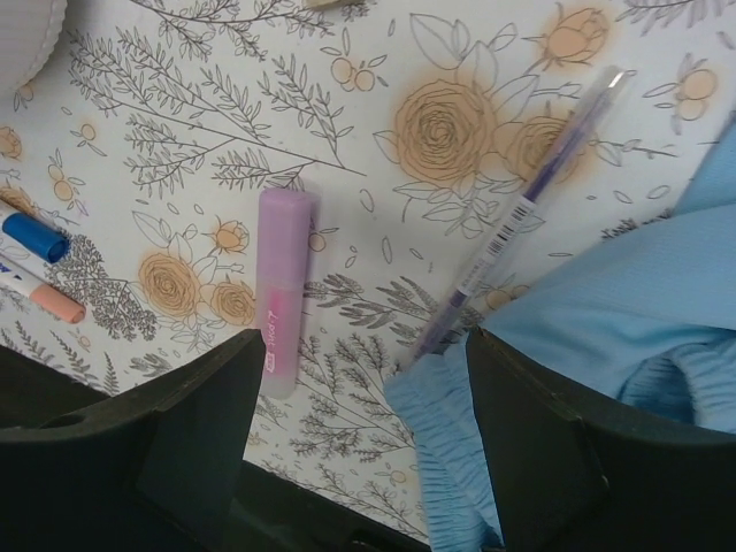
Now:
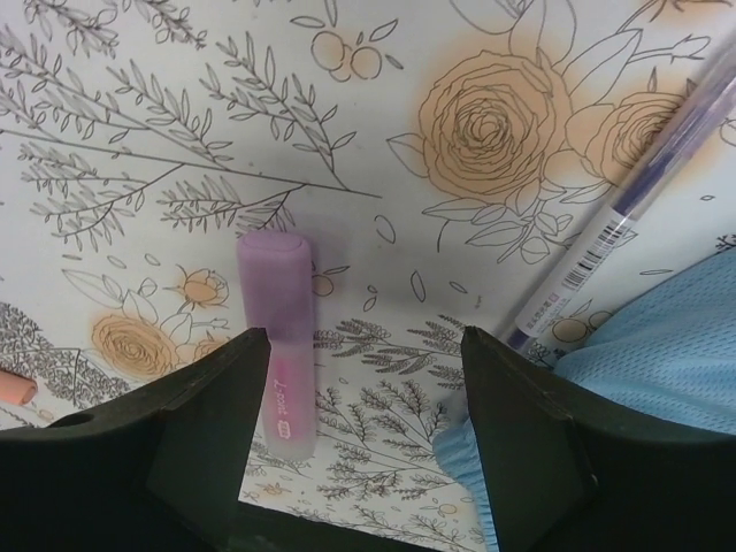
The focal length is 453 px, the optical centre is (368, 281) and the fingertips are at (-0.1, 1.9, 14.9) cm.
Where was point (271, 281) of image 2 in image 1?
[280, 225]
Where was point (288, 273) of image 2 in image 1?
[293, 218]
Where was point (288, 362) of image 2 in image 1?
[281, 294]
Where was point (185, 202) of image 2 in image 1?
[231, 166]
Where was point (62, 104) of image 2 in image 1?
[165, 89]
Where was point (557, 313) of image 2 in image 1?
[483, 276]
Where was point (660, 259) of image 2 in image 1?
[562, 244]
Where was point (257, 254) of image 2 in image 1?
[273, 202]
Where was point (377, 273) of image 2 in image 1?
[358, 235]
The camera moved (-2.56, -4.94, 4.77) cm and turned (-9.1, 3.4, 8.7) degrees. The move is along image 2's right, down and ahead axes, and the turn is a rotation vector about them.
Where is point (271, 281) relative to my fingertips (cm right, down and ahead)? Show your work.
Match in image 1: (280, 225)
Lens distortion: small
Without the rotation = (280, 225) rotated by (9.1, -3.4, -8.7) degrees = (235, 166)
Parallax in y = 166 - 281 = -115 px
Pixels from centre = 166 - 281 = -115 px
Depth = (focal length * move down - pixels from centre * move ahead) / parallax = (453 * (-4.94) - (-115) * 4.77) / (-115) = (-2237.82 - (-548.55)) / (-115) = -1689.27 / (-115) = 14.7 cm
Right of the camera = (x - centre x) * depth / focal length = (271 - 368) * 14.7 / 453 = -3.1 cm
Down from the camera = (y - centre y) * depth / focal length = (281 - 281) * 14.7 / 453 = 0.0 cm
Offset = (right, down, depth) - fingertips = (-3.1, 0.0, 14.7) - (-0.1, 1.9, 14.9) = (-3.0, -1.9, -0.2) cm
If I closed now, would that point be between the fingertips? maybe
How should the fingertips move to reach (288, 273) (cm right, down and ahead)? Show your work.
Match in image 1: (293, 218)
Lens distortion: small
Without the rotation = (293, 218) rotated by (9.1, -3.4, -8.7) degrees = (247, 156)
Parallax in y = 156 - 273 = -117 px
Pixels from centre = 156 - 281 = -125 px
Depth = (focal length * move down - pixels from centre * move ahead) / parallax = (453 * (-4.94) - (-125) * 4.77) / (-117) = (-2237.82 - (-596.25)) / (-117) = -1641.57 / (-117) = 14.0 cm
Right of the camera = (x - centre x) * depth / focal length = (288 - 368) * 14.0 / 453 = -2.5 cm
Down from the camera = (y - centre y) * depth / focal length = (273 - 281) * 14.0 / 453 = -0.2 cm
Offset = (right, down, depth) - fingertips = (-2.5, -0.2, 14.0) - (-0.1, 1.9, 14.9) = (-2.4, -2.1, -0.9) cm
If I closed now, would that point be between the fingertips? no
